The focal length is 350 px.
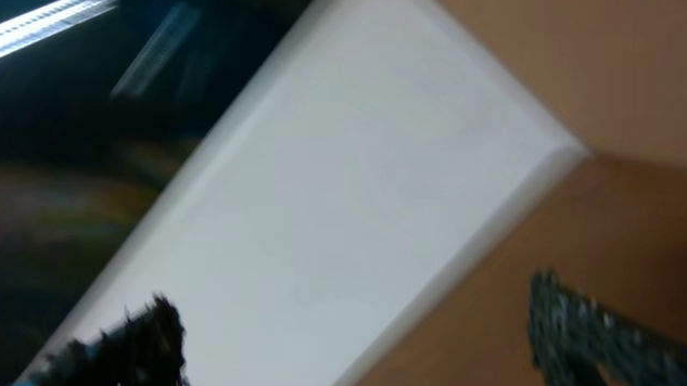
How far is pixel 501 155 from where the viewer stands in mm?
485

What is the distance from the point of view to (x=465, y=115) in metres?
0.47

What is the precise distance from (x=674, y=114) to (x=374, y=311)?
0.41 m

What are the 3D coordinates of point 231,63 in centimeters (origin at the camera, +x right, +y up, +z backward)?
(-15.6, 18.1, -48.7)

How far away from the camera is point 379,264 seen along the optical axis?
51.3 centimetres

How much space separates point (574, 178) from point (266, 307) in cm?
45.4

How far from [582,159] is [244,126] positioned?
443mm

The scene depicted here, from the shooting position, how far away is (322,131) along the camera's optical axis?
46.5 cm

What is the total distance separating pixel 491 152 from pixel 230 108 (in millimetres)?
357

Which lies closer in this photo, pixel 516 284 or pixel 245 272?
pixel 516 284

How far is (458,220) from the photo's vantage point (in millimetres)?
505

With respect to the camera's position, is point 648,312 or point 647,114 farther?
point 647,114

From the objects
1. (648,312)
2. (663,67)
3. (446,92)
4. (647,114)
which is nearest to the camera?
(663,67)

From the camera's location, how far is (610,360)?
2.47 inches

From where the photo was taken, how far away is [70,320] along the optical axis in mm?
505

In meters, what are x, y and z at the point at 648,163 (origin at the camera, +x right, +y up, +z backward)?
(0.323, 0.032, -0.372)

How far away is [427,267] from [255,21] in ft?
1.39

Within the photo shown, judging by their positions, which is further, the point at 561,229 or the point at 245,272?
the point at 245,272

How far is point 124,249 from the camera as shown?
0.49m

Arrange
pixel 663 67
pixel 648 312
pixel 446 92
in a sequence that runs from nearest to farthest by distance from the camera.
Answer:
pixel 663 67
pixel 648 312
pixel 446 92

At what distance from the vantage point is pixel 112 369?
0.07 meters

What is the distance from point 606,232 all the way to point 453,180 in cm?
18.5

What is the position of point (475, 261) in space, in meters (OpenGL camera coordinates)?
(0.185, -0.096, -0.492)
